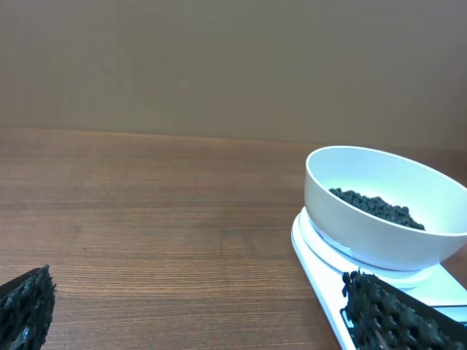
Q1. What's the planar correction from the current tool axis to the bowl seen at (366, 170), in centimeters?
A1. Right 19.7 centimeters, then down 9.5 centimeters

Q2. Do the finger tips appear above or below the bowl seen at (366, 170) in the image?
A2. Below

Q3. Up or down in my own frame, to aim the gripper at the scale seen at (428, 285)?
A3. Down

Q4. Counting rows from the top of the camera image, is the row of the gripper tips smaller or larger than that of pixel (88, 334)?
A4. Smaller

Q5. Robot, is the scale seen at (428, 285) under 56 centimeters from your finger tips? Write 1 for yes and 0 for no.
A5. 1

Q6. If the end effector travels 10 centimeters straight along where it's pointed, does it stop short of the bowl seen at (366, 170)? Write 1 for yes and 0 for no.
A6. 1

